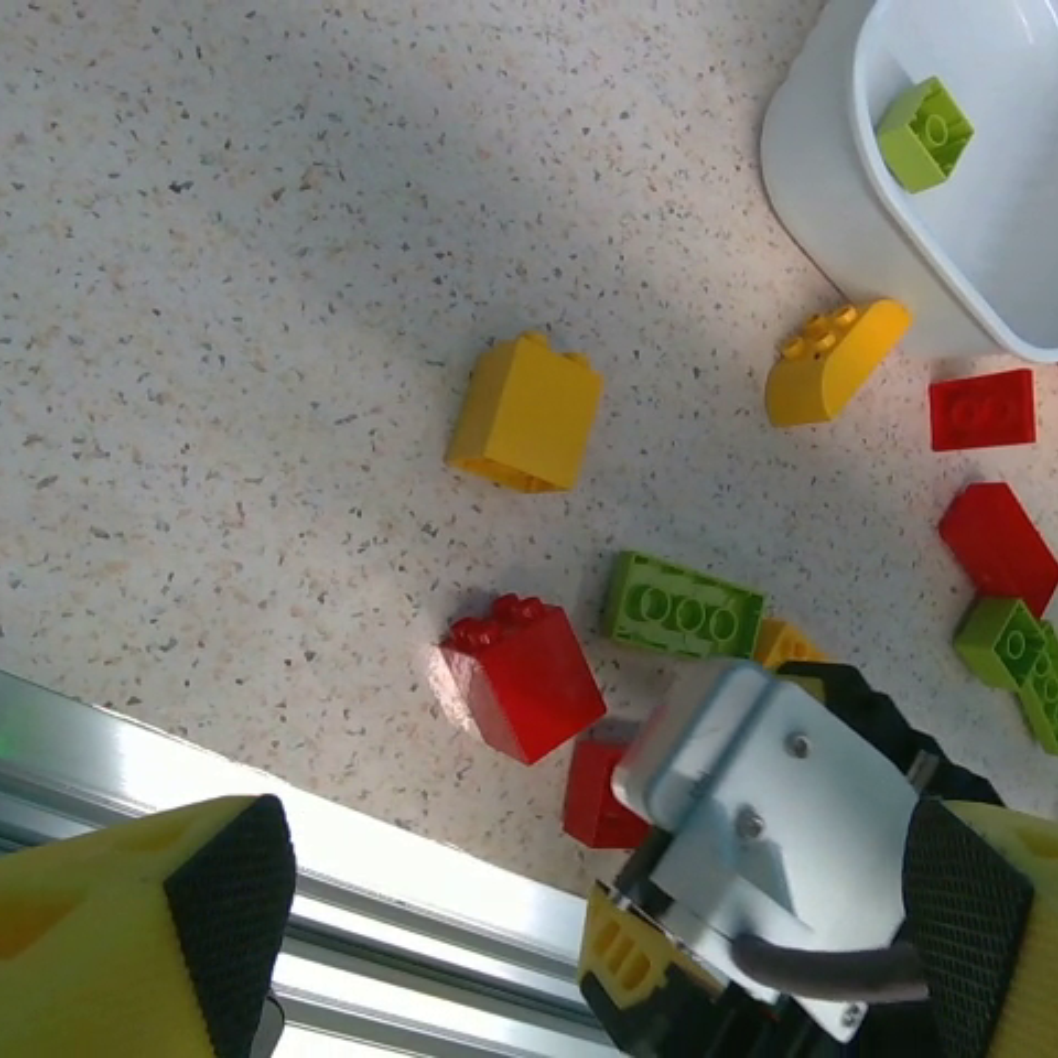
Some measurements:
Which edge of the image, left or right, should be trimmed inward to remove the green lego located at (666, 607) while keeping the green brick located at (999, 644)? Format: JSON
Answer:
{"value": "left"}
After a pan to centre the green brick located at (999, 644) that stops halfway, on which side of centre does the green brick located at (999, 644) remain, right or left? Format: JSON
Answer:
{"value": "right"}
